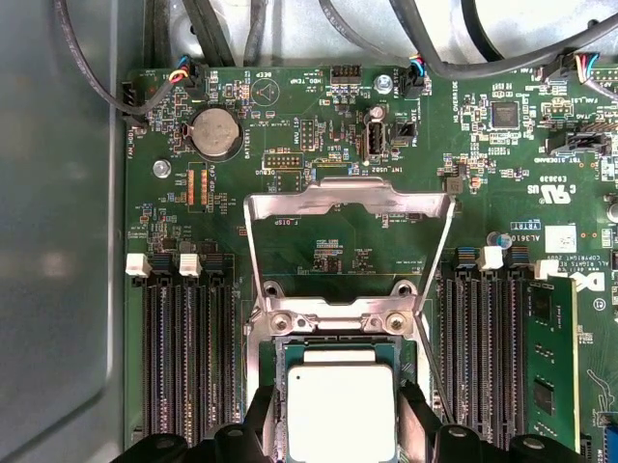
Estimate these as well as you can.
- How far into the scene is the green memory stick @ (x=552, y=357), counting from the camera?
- 13.6 cm
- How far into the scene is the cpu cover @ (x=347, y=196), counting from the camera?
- 16.1 cm
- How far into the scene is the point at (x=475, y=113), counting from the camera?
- 16.1 cm
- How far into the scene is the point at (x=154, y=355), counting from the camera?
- 15.8 cm
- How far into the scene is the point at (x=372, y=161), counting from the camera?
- 16.1 cm
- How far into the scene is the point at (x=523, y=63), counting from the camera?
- 15.4 cm
